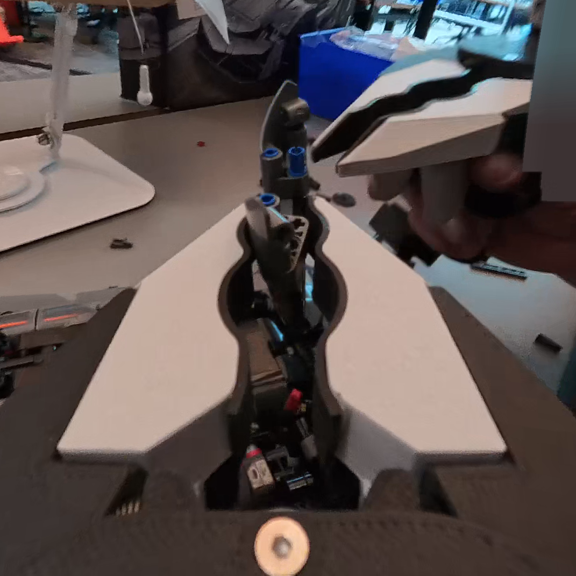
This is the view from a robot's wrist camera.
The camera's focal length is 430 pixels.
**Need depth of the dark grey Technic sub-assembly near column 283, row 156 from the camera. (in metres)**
The depth is 0.127 metres.

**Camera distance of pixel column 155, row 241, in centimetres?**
The depth is 33.1 centimetres.

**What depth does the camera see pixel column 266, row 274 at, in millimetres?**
Around 115 millimetres.

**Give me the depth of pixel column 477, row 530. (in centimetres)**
I'd estimate 5.4 centimetres.

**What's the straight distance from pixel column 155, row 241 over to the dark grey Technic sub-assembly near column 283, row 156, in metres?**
Roughly 0.227 metres in a straight line.

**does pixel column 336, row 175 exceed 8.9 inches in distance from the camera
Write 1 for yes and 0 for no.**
1

